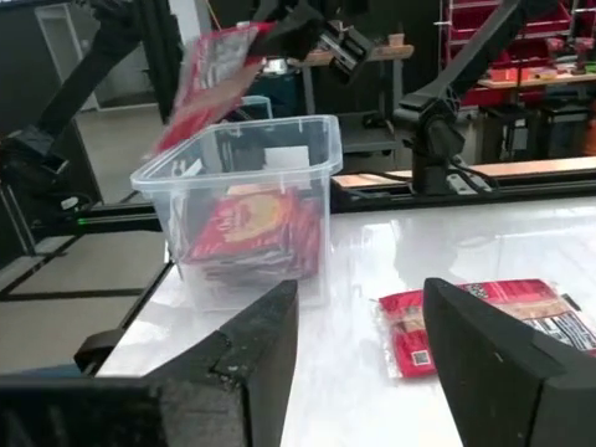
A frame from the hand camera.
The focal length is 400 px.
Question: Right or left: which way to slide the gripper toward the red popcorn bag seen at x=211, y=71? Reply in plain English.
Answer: Horizontally, the red popcorn bag seen at x=211, y=71 is offset from the gripper to the left.

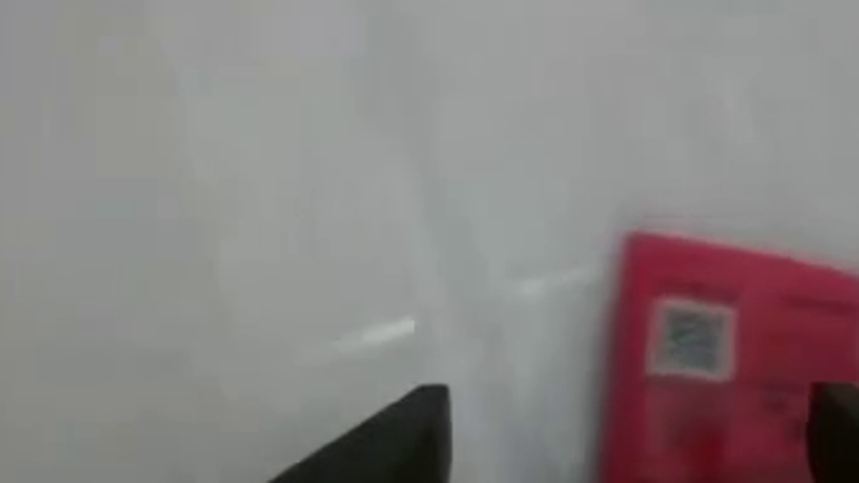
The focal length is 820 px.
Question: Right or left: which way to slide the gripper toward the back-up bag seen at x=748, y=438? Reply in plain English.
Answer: Horizontally, the back-up bag seen at x=748, y=438 is offset from the gripper to the right.

